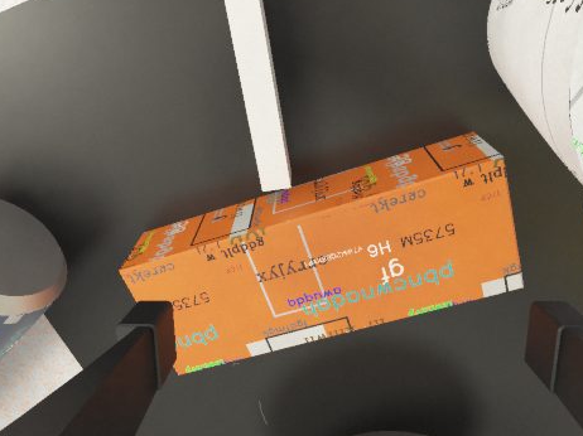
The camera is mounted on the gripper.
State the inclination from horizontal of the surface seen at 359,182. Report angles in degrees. 90°.
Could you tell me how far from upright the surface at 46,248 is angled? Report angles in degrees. 0°.
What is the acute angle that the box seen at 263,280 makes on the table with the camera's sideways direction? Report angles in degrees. 19°.
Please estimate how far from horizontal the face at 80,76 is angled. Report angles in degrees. 0°.
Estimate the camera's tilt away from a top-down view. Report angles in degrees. 25°.
